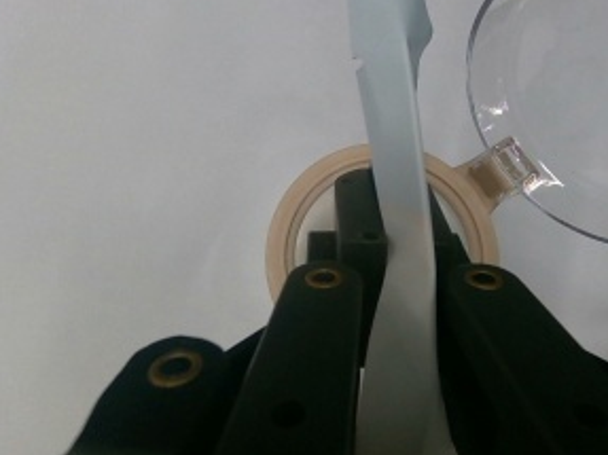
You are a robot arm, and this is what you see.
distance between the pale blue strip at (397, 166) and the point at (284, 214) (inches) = 2.6
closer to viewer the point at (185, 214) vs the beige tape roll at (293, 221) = beige tape roll at (293, 221)
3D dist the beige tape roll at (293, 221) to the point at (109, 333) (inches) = 5.5
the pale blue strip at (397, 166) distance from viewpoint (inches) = 3.8
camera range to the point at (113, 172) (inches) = 10.0
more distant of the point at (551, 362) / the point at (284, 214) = point at (284, 214)
